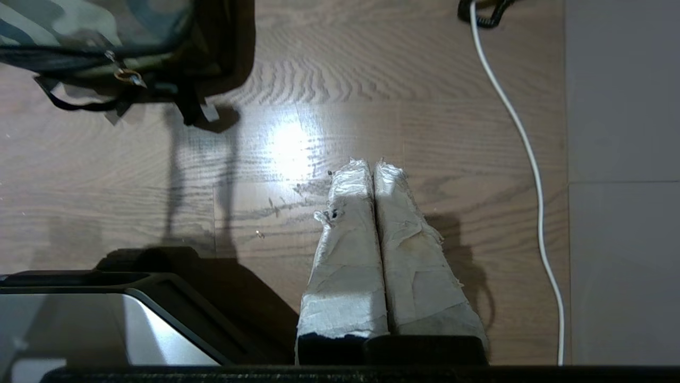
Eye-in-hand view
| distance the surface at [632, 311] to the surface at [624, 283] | 3.5 cm |
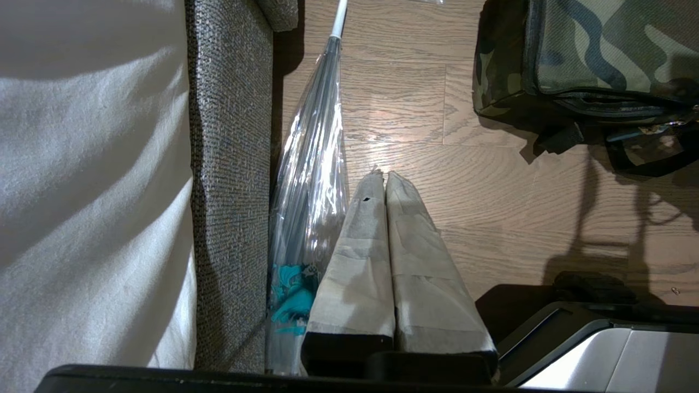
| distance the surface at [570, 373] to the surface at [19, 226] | 41.6 cm |
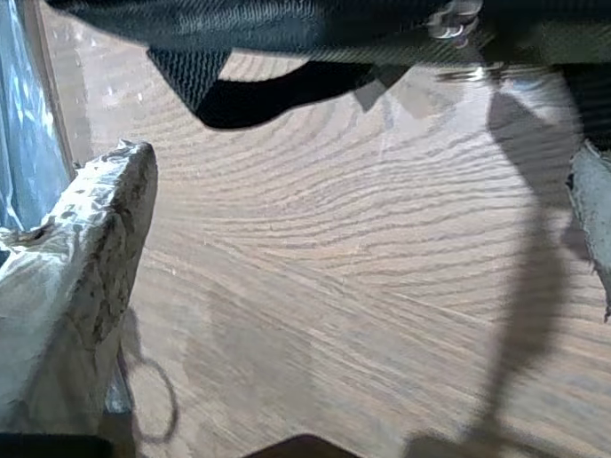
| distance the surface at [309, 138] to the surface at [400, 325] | 12.2 cm |
